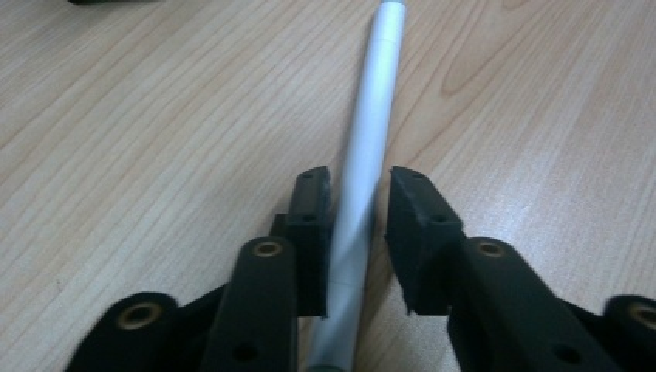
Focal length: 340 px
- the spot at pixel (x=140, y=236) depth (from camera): 10.9 centimeters
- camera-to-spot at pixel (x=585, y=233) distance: 11.2 centimeters
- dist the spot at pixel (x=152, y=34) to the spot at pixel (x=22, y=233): 9.0 centimeters
